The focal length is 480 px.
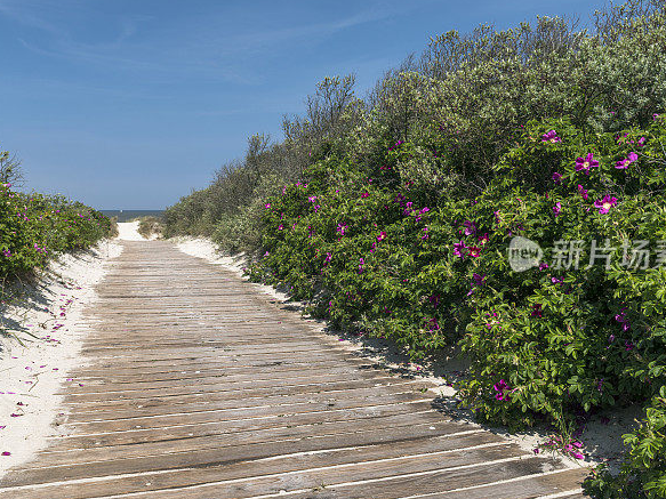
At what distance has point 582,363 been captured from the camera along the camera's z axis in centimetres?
382

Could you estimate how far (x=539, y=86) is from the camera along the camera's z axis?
617cm

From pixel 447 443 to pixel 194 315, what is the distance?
5712mm

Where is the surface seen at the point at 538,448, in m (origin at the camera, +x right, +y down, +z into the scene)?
(1.63, 1.58, 3.90)

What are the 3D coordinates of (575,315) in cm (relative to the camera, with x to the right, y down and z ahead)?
(197, 54, 404)

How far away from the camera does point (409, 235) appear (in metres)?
6.89

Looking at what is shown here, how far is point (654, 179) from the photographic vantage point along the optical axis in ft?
13.2

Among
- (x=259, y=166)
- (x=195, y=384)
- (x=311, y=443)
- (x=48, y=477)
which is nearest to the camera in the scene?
(x=48, y=477)

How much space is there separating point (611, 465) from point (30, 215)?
10.3m

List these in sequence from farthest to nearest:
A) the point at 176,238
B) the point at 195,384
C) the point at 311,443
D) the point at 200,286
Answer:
the point at 176,238 → the point at 200,286 → the point at 195,384 → the point at 311,443

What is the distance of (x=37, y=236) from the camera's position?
27.7 ft

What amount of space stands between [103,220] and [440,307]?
73.6 ft

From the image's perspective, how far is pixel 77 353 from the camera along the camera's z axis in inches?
240

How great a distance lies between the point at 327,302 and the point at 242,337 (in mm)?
1909

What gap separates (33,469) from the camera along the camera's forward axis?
3306mm

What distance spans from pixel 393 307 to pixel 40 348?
4.65 meters

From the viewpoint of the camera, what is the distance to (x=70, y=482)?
316cm

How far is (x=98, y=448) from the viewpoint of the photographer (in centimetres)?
365

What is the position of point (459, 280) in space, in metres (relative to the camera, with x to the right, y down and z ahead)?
(1.40, 0.35, 5.42)

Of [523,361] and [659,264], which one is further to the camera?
[523,361]

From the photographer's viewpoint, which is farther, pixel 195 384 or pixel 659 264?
pixel 195 384

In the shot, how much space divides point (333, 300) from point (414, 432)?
3.79 m

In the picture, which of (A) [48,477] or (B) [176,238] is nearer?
(A) [48,477]
